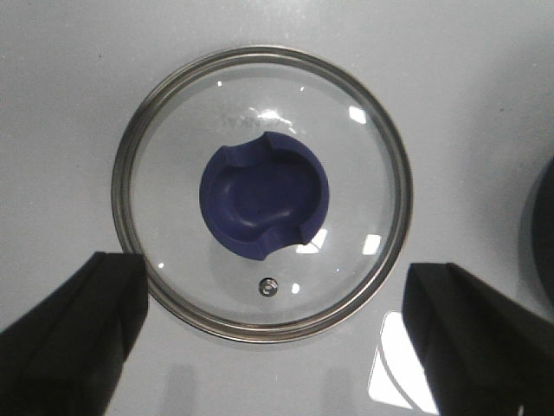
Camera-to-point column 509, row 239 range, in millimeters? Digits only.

259

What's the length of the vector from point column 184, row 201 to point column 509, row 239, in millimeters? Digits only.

197

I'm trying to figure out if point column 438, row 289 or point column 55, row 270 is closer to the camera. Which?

point column 438, row 289

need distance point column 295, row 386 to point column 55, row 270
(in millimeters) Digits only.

158

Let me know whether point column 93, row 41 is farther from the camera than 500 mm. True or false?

false

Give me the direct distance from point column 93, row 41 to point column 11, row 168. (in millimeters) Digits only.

90

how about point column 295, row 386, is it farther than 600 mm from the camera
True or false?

false

